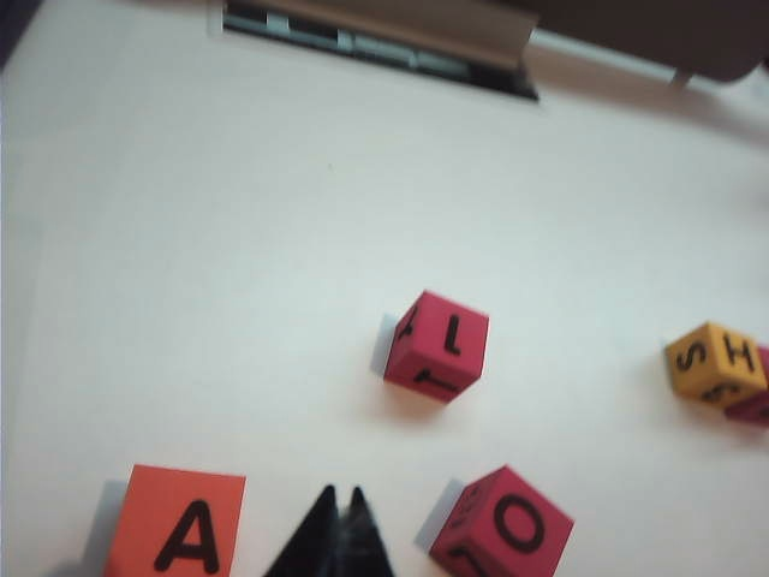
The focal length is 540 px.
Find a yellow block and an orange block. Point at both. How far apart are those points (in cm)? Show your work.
Yellow block: pixel (714, 363), depth ≈ 44.0 cm
Orange block: pixel (177, 525), depth ≈ 24.1 cm
Difference in the image plane ≈ 35.5 cm
Depth difference = 44.0 - 24.1 = 19.9 cm
Straight-line distance = √(difference in the image plane² + depth difference²) = √(35.5² + 19.9²) = 40.7 cm
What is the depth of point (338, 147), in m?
0.49
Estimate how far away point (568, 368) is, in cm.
44.4
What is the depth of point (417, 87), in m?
0.60
